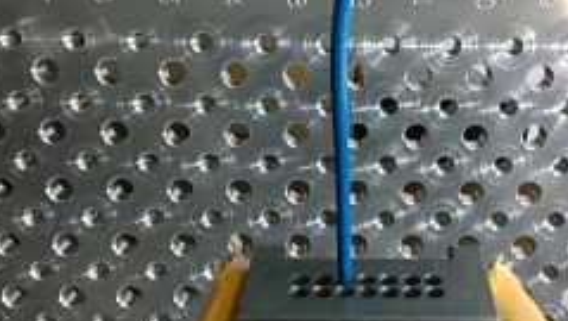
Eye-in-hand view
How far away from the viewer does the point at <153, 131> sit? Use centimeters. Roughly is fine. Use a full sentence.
In camera coordinates, the point at <153, 131> has a depth of 24 centimeters.
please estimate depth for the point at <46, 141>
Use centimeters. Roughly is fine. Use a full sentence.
Looking through the camera, the point at <46, 141> is about 25 centimeters away.
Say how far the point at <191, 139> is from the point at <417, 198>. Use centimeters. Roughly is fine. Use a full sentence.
Measured in 3D, the distance from the point at <191, 139> to the point at <417, 198> is 8 centimeters.
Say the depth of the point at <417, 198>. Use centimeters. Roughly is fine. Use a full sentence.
Relative to the camera, the point at <417, 198> sits at a depth of 25 centimeters.
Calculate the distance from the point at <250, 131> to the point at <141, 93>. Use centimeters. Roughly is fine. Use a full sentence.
Measured in 3D, the distance from the point at <250, 131> to the point at <141, 93> is 4 centimeters.
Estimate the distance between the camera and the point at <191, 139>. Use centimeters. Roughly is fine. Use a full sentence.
The point at <191, 139> has a depth from the camera of 24 centimeters.
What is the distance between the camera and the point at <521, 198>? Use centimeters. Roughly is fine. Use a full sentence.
The camera depth at the point at <521, 198> is 24 centimeters.
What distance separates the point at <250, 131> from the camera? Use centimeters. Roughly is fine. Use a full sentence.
The distance from the camera to the point at <250, 131> is 25 centimeters.
